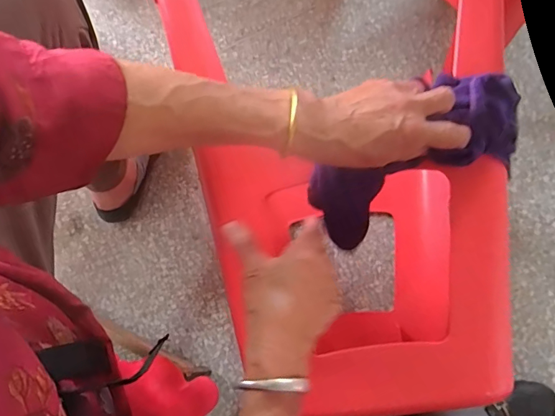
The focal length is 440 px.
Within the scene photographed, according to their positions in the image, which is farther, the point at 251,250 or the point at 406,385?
the point at 406,385

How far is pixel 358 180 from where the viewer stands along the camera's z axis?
1.446ft

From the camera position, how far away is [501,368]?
0.42 m

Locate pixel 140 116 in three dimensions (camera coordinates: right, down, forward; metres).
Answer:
(-0.092, -0.061, 0.293)

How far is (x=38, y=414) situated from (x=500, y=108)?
0.44m

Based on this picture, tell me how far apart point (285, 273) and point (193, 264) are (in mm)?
453

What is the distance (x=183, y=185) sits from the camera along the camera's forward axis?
806 mm

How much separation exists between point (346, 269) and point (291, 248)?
0.41 metres

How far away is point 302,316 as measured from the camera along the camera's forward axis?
0.33 meters

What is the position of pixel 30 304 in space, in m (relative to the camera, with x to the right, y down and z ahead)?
(-0.205, 0.080, 0.361)

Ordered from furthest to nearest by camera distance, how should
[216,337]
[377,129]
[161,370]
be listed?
1. [216,337]
2. [161,370]
3. [377,129]

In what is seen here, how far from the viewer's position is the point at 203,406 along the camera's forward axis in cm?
55.9

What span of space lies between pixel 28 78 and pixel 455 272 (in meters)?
0.40

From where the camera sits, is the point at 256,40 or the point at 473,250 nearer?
the point at 473,250

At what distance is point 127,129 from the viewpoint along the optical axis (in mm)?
297

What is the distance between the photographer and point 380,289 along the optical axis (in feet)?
2.45

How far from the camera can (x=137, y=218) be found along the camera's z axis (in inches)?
31.39

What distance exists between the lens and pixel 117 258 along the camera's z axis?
782mm

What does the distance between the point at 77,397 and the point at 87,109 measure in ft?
0.67

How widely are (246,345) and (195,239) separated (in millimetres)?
480

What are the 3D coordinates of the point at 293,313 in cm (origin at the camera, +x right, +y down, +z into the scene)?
(1.2, 8.0, 33.0)

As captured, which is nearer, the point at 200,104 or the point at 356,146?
the point at 200,104

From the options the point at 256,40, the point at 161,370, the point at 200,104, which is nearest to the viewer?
the point at 200,104
